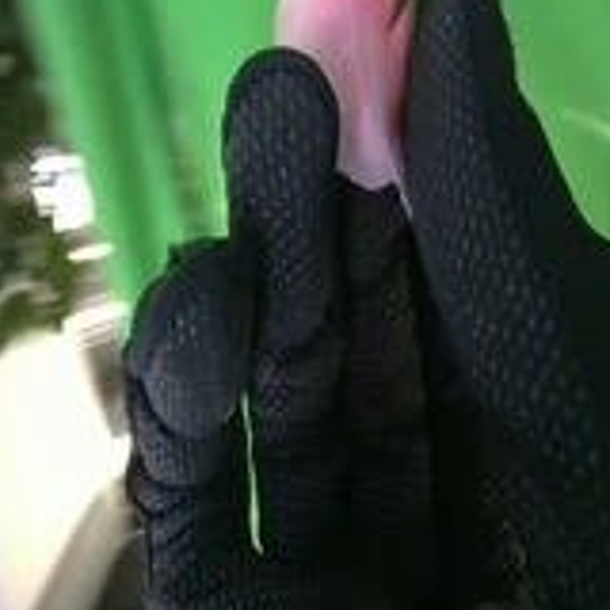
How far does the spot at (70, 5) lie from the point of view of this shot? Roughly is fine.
~114 cm
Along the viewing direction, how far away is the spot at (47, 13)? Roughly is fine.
~115 cm
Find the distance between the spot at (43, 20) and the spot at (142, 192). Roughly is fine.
~32 cm
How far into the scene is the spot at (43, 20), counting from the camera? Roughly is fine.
~115 cm
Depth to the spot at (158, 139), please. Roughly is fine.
~119 cm
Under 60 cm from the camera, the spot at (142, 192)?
No
